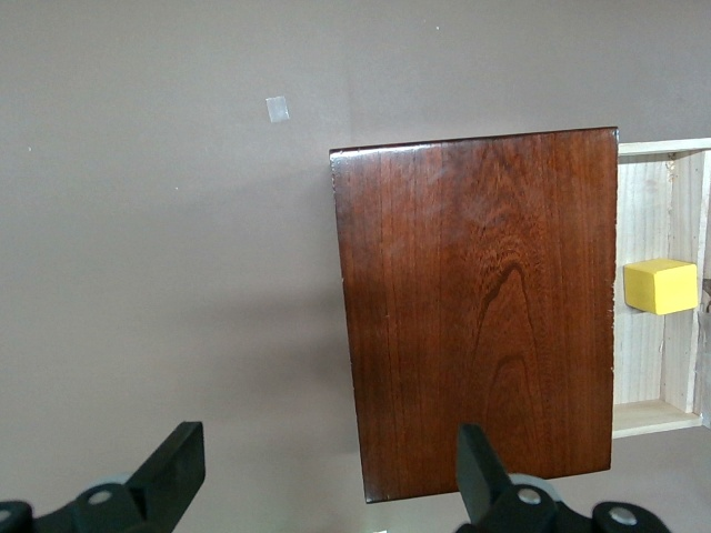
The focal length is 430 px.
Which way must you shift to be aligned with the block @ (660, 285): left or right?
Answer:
right
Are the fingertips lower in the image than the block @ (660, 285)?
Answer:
yes
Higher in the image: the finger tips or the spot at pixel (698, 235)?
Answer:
the spot at pixel (698, 235)
